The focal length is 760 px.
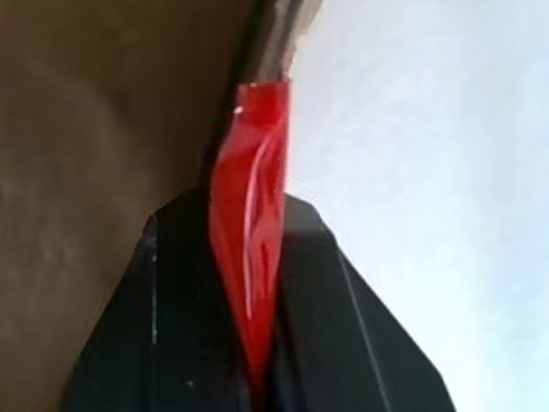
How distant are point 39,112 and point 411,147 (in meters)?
0.09

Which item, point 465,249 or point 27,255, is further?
point 465,249

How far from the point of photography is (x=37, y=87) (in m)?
0.11

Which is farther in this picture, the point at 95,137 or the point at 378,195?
the point at 378,195

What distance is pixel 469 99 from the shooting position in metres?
0.16

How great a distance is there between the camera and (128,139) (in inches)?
4.42

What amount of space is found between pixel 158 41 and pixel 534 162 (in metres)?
0.09

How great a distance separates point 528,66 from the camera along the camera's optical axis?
0.524 feet

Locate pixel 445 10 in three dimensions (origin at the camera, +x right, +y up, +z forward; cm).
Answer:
(3.5, 4.1, 16.0)

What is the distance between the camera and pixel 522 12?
15.7cm

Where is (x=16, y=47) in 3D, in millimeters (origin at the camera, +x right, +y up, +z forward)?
(-38, 23, 108)

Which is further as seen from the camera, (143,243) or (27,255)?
(27,255)

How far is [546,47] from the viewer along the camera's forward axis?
158 mm

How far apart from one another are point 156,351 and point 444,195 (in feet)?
0.38

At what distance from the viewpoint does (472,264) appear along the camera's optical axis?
171mm

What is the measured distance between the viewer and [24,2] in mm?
107

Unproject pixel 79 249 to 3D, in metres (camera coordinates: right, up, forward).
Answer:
(-0.028, -0.006, 0.109)

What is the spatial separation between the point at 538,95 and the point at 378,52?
1.30 inches

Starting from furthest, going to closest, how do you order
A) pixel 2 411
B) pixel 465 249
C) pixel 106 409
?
pixel 465 249
pixel 2 411
pixel 106 409

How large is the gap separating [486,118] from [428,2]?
2.7 cm

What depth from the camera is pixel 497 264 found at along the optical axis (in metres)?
0.17

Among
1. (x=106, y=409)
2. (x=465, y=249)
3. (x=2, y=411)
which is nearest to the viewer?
(x=106, y=409)

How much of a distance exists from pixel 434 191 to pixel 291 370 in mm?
112
